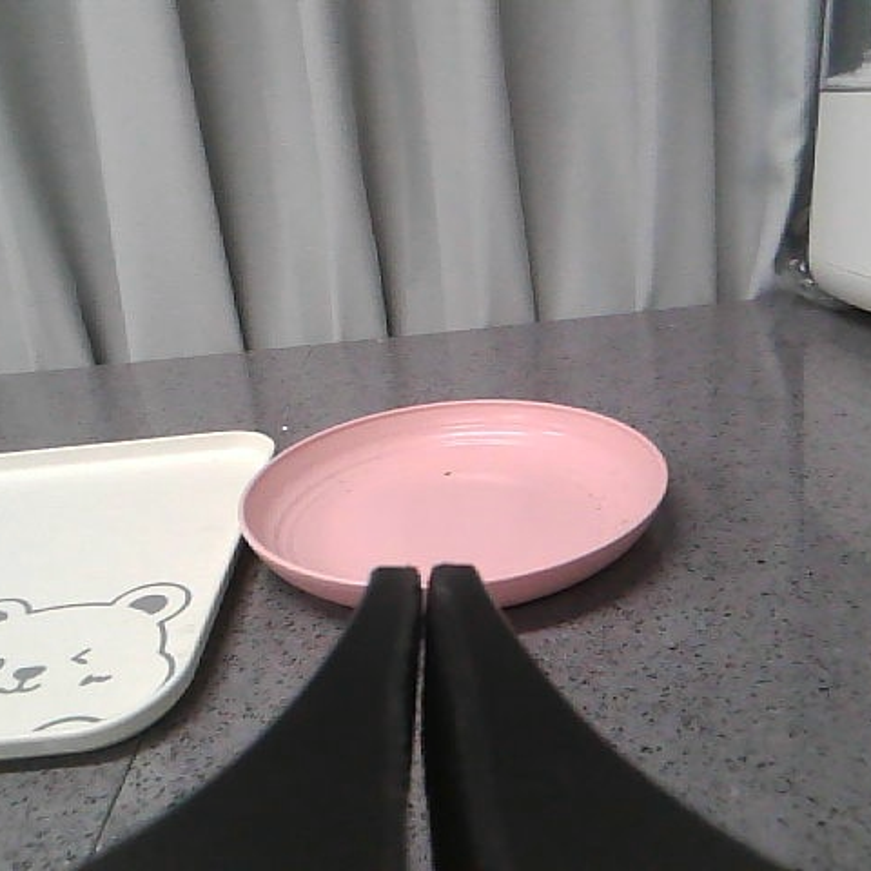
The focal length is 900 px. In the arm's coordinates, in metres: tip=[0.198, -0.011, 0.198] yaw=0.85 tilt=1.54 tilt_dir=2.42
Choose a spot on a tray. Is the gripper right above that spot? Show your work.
Tray: pixel (29, 565)
Going straight down, the gripper lands: below the image
Gap right in the image ≈ -0.206 m
Gap up in the image ≈ 0.277 m
Image right, in the arm's axes = (cos(yaw), sin(yaw)) = (cos(0.85), sin(0.85)) = (0.660, 0.751)
Image up, in the arm's axes = (-sin(yaw), cos(yaw)) = (-0.751, 0.660)
Move = gap right × image right + gap up × image up = -0.206 × (0.660, 0.751) + 0.277 × (-0.751, 0.660) = (-0.344, 0.028) m
New position = tip + move = (0.198, -0.011) + (-0.344, 0.028) = (-0.146, 0.017) m
Length of the move = √((-0.344)² + 0.028²) = 0.345 m
Lined up (within 0.02 m)? 0.345 ≥ 0.02, so no
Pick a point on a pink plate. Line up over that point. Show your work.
Pink plate: pixel (454, 492)
Going straight down, the gripper lands: below the image
Gap right in the image ≈ 0.001 m
Gap up in the image ≈ 0.311 m
Image right, in the arm's axes = (cos(yaw), sin(yaw)) = (cos(0.85), sin(0.85)) = (0.660, 0.751)
Image up, in the arm's axes = (-sin(yaw), cos(yaw)) = (-0.751, 0.660)
Move = gap right × image right + gap up × image up = 0.001 × (0.660, 0.751) + 0.311 × (-0.751, 0.660) = (-0.233, 0.206) m
New position = tip + move = (0.198, -0.011) + (-0.233, 0.206) = (-0.035, 0.195) m
Length of the move = √((-0.233)² + 0.206²) = 0.311 m
Lined up to begin with (within 0.02 m)? 0.311 ≥ 0.02, so no
